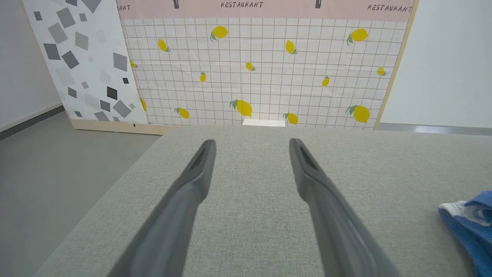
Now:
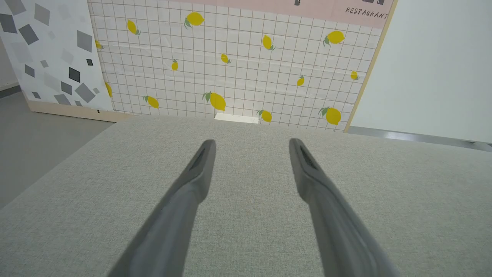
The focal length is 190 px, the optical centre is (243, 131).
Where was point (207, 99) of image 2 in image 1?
[234, 106]
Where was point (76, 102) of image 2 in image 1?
[114, 118]
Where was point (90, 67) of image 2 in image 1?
[126, 85]
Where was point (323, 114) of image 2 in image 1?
[351, 112]
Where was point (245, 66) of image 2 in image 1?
[269, 72]
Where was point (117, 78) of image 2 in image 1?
[151, 93]
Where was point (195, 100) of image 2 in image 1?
[222, 109]
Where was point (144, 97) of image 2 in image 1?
[176, 109]
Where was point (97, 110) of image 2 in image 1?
[133, 124]
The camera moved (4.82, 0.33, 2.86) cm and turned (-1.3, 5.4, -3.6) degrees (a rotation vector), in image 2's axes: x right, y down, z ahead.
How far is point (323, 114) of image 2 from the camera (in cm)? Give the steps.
Same point in image 1: (351, 112)
Lens distortion: small
With the camera's turn undone = (351, 112) rotated by (1.3, -5.4, 3.6) degrees = (330, 115)
Disparity in x = 330 − 323 = 7 px, too small to triangulate
Depth by eye ≈ 94.7 cm
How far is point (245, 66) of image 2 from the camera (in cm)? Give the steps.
Same point in image 1: (269, 72)
Lens distortion: small
With the camera's turn undone = (269, 72) rotated by (1.3, -5.4, 3.6) degrees = (255, 69)
Disparity in x = 255 − 245 = 10 px
Pixels from centre = 255 − 243 = 12 px
Depth = (focal length × move right − pixels from centre × move ahead) ÷ disparity = (190 × 4.82 − 12 × 2.86) ÷ 10 = (915.8 − 34.32) ÷ 10 = 881.48 ÷ 10 = 88.1 cm
